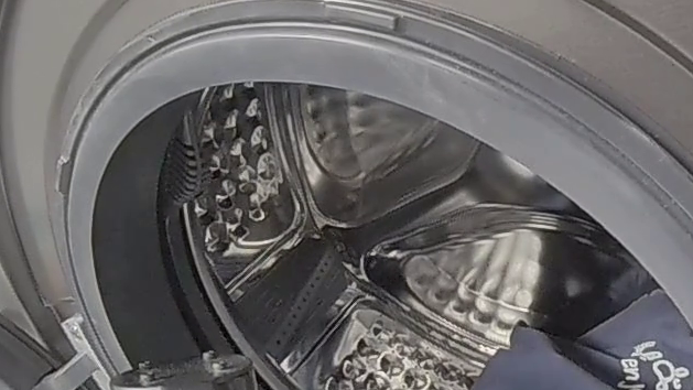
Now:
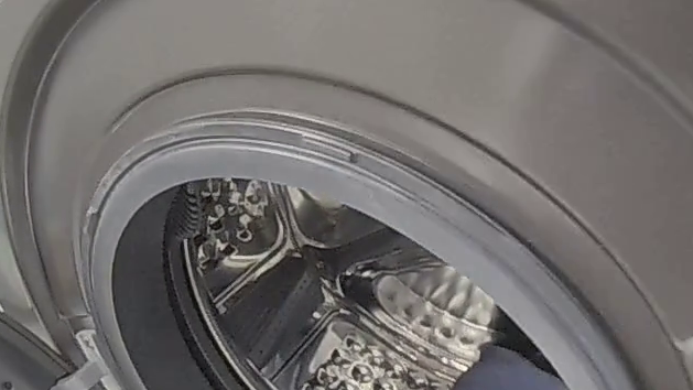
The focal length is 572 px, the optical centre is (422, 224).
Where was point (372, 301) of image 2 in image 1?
[400, 285]
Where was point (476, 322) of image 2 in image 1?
[515, 304]
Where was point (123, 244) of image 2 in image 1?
[105, 190]
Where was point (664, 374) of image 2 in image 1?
out of view
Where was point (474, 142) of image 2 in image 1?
out of view
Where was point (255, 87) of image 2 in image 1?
out of view
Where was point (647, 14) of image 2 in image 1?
out of view
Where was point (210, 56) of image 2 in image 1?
out of view
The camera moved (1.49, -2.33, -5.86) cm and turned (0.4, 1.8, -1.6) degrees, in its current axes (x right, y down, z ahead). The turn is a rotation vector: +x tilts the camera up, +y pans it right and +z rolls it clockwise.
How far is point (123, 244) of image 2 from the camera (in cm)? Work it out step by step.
Match in image 1: (105, 190)
Lens distortion: too large to triangulate
Depth ≈ 27.8 cm
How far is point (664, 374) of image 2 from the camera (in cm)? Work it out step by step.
Match in image 1: out of view, so can't triangulate
Depth ≈ 18.0 cm
